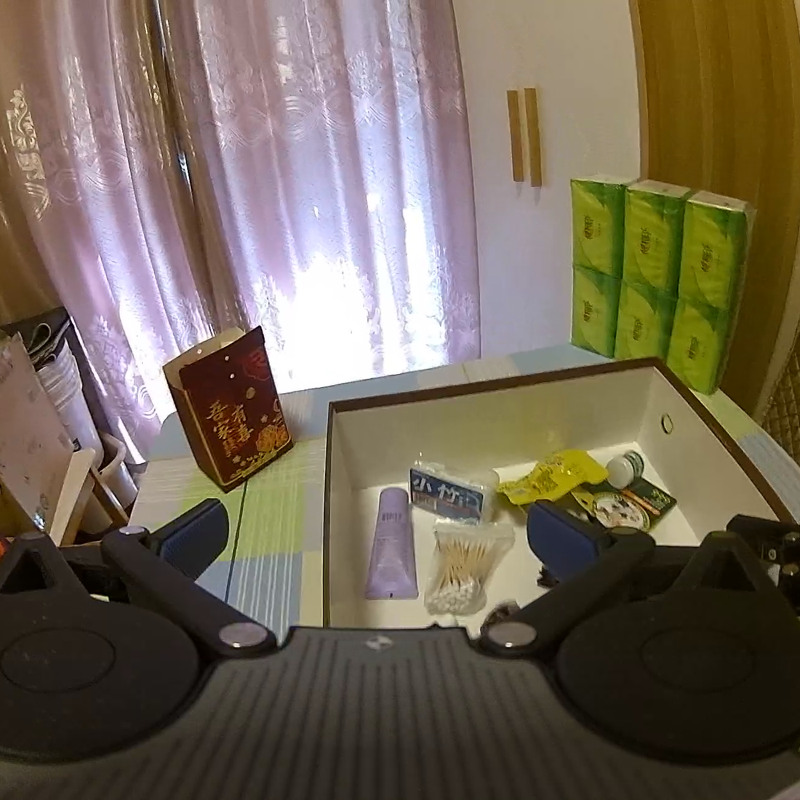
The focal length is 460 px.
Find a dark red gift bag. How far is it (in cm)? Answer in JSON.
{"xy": [234, 412], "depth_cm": 45.8}
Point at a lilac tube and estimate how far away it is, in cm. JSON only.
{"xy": [392, 545], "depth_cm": 39.5}
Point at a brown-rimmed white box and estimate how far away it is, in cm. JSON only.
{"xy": [511, 382], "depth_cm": 41.9}
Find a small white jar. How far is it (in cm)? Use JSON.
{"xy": [624, 468], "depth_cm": 40.3}
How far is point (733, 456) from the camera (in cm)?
29.6
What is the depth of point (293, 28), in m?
0.980
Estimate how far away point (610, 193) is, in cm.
50.1
